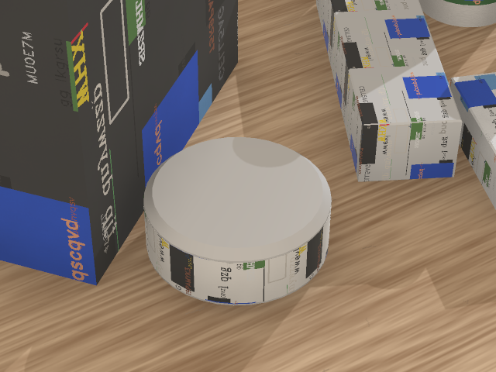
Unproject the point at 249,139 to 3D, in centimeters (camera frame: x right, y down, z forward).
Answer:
(0.1, -2.2, 58.0)

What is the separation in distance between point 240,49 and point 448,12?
0.12 meters

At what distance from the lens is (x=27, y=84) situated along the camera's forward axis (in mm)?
490

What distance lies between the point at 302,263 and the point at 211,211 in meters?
0.05

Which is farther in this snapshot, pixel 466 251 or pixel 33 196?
pixel 466 251

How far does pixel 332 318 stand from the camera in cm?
54.0

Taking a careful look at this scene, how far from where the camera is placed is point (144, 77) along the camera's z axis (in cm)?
55.2

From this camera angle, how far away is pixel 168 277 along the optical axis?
54.7 centimetres

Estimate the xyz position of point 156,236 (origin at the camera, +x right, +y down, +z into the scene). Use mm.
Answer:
(-40, 22, 539)

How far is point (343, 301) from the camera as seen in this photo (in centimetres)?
54.7

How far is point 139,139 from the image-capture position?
56.4 cm

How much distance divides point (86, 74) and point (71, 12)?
3.4cm

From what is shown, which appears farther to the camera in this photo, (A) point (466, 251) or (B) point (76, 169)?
(A) point (466, 251)

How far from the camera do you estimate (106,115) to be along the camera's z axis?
1.703ft

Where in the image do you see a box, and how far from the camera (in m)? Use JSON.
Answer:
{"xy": [390, 89], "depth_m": 0.609}

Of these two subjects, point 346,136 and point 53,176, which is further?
point 346,136

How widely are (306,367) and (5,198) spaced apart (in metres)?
0.15

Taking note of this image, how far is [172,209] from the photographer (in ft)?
1.78
